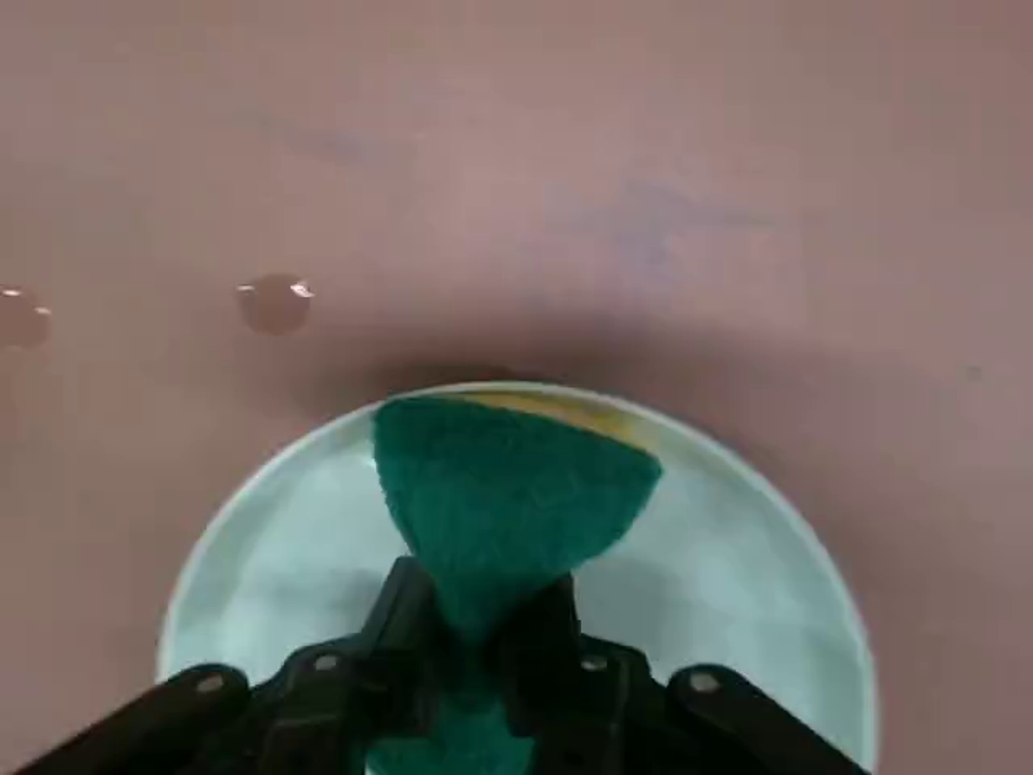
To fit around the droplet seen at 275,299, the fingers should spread 2.0 centimeters.
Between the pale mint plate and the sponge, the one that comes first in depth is the sponge.
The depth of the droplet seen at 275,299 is 16.5 centimeters.
